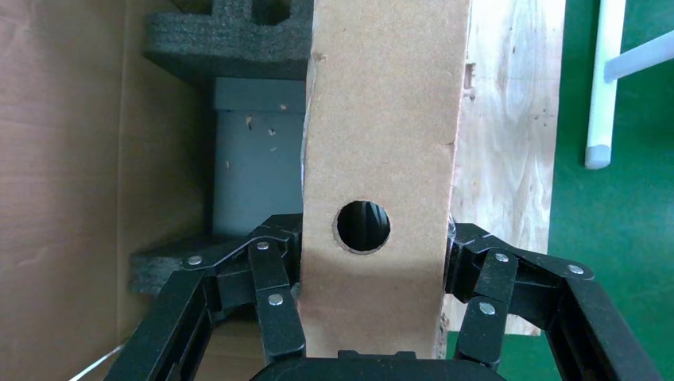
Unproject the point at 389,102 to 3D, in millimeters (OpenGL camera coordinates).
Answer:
(17, 31, -115)

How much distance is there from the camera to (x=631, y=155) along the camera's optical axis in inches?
41.35

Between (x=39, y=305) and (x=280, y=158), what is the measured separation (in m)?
0.275

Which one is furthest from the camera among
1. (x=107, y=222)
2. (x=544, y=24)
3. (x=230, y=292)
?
(x=544, y=24)

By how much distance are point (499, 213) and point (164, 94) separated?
921 millimetres

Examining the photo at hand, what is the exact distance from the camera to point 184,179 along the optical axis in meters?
0.461

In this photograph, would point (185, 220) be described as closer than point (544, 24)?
Yes

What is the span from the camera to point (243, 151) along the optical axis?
44.9cm

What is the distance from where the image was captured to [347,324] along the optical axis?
0.410ft

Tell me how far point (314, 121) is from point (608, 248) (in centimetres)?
131.0

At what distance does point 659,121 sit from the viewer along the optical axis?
1.037 meters

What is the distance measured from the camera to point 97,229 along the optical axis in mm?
317

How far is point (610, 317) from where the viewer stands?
8.4 cm

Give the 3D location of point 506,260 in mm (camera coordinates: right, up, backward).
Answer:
(52, -21, -108)

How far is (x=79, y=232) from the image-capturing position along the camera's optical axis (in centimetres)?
29.8

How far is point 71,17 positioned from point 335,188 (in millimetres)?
303

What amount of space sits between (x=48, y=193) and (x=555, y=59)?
3.727 ft

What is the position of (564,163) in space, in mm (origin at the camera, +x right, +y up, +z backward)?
(697, 95, -1064)

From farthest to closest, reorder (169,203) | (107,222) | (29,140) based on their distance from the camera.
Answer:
(169,203), (107,222), (29,140)

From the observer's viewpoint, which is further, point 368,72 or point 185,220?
point 185,220

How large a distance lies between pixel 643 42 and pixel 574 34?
0.677 feet

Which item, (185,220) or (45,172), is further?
(185,220)

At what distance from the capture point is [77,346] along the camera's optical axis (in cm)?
30.2
